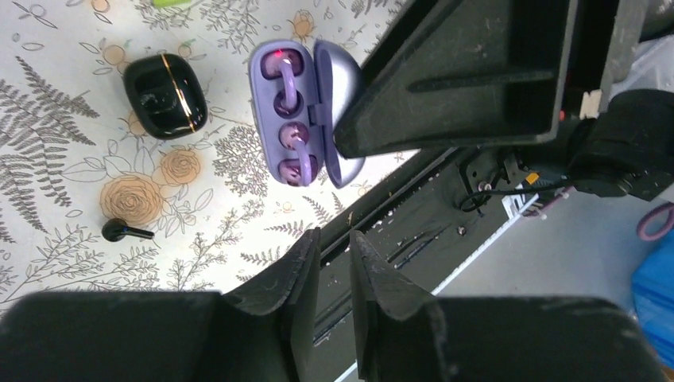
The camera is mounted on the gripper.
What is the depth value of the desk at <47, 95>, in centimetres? 21.1
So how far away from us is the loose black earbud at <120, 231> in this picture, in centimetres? 23.1
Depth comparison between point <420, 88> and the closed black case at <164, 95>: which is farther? closed black case at <164, 95>
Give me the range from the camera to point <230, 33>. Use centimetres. 24.6
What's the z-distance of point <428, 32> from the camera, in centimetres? 11.5
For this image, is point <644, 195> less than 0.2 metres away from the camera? no
